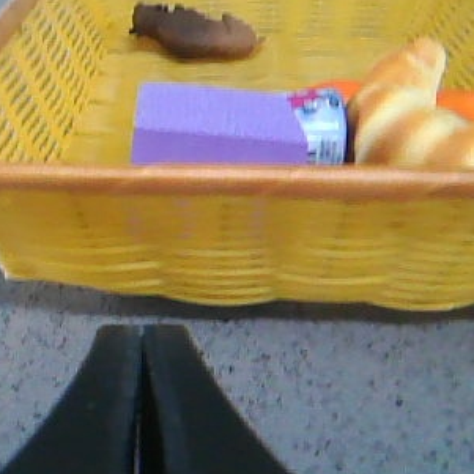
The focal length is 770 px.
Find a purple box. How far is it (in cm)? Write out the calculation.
Pixel: (186, 123)
Endpoints: (134, 122), (298, 122)
Size in the image = 298 − 134 = 164 px
Physical size ≈ 6.0 cm
Distance = focal length × physical size / size in the image = 770 × 6.0 / 164 = 28.2 cm
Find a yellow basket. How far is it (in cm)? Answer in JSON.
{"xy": [14, 140], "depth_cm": 33.8}
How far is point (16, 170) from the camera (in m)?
0.232
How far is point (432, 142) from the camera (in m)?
0.300
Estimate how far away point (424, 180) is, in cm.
22.9
